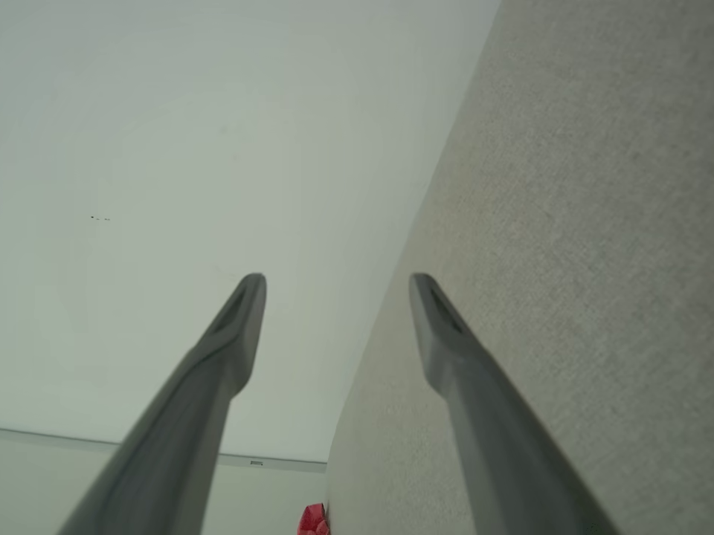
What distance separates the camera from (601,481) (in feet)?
0.51

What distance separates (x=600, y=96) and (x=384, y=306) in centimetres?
35.3

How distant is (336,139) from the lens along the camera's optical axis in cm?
58.4

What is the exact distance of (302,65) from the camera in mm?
520

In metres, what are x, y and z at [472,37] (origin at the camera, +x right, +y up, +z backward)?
(0.163, 0.326, -0.511)

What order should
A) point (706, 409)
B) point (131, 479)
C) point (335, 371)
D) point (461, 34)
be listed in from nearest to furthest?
point (131, 479), point (706, 409), point (461, 34), point (335, 371)

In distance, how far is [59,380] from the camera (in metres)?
0.91

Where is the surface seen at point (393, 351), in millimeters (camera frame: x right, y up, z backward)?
(41, -95, -417)

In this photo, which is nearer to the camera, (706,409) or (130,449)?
(130,449)

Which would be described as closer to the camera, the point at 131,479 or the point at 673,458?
the point at 131,479

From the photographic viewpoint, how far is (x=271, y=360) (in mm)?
890

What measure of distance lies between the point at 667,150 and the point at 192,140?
603mm

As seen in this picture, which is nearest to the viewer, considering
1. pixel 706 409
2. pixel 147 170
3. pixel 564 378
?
pixel 706 409

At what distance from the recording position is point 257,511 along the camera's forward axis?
1026 mm

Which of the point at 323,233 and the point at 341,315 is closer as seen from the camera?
the point at 323,233

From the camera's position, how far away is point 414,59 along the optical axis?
524 millimetres

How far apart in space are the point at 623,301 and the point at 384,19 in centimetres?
49.5

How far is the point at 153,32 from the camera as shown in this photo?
484mm

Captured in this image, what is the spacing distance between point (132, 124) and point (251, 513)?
1049mm

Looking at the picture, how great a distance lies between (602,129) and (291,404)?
0.98 m

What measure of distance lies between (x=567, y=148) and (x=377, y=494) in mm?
372

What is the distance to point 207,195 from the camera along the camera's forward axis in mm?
631

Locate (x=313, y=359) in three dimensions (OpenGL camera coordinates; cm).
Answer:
(-10.8, -22.5, -89.1)
